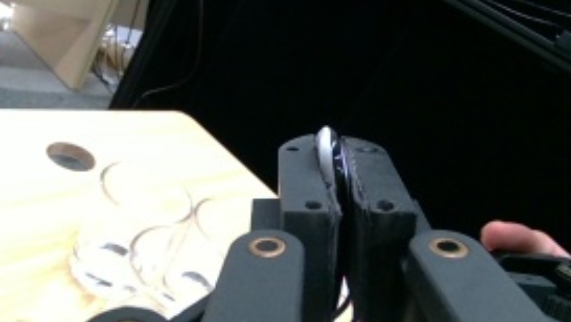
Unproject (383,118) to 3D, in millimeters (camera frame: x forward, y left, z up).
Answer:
(1300, -283, 123)

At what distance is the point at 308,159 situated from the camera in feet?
0.330

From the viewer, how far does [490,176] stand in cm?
118.6

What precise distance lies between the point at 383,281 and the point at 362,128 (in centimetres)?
127.8

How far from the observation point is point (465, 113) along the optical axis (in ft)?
3.936

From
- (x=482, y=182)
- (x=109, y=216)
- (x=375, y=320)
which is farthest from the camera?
(x=482, y=182)

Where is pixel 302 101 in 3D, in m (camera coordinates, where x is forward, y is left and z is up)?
(1.419, -0.053, 0.187)

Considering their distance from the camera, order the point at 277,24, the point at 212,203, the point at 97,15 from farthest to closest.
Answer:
the point at 97,15
the point at 277,24
the point at 212,203

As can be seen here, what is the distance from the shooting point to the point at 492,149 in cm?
117.8

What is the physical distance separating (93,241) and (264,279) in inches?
12.24

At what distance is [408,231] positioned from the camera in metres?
0.078

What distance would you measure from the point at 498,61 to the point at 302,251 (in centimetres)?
123.8

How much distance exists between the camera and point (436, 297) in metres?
0.061

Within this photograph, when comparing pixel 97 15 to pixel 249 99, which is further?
pixel 97 15

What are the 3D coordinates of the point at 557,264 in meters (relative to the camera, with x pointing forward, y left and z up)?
(0.219, -0.132, -0.050)

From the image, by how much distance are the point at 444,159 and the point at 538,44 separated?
365 millimetres

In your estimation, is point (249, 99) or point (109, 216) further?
point (249, 99)

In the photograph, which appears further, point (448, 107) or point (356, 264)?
point (448, 107)

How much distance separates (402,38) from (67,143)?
100.5 centimetres

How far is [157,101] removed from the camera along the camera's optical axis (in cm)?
164.1

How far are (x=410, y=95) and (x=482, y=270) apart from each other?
1254 millimetres

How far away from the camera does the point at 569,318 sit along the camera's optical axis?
19.2 cm

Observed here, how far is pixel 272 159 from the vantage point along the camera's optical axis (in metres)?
1.491
